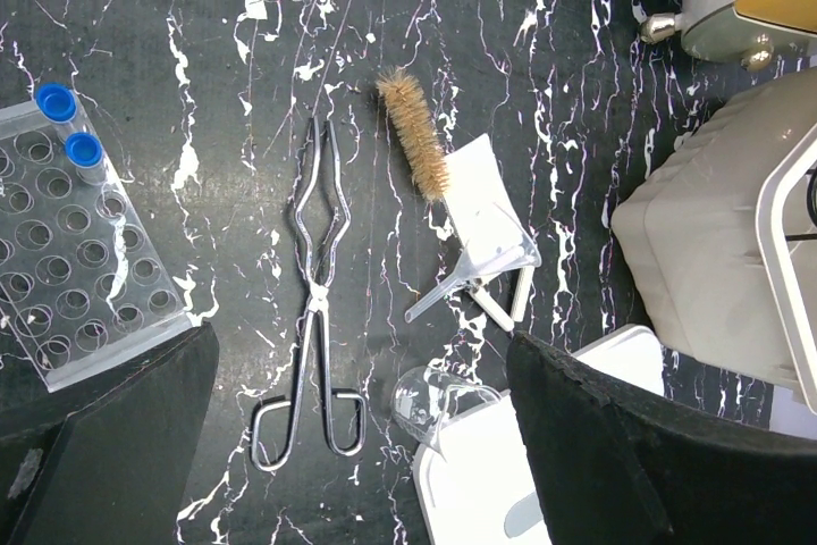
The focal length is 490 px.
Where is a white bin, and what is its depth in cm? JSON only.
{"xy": [747, 292], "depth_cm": 36.4}
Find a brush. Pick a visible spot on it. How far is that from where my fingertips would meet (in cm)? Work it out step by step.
Where the fingertips would meet: at (357, 336), depth ~ 14.9 cm
Brush: at (399, 87), depth ~ 32.7 cm
Forward = object depth - fingertip depth = 32.7 - 14.9 = 17.8 cm
Right of the fingertips ~ 2.5 cm
Down from the fingertips ~ -14.4 cm
Total distance = sqrt(forward**2 + right**2 + down**2) = sqrt(17.8**2 + 2.5**2 + (-14.4)**2) = 23.0 cm
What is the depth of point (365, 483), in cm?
36.7
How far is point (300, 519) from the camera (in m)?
0.345
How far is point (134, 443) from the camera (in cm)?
9.7
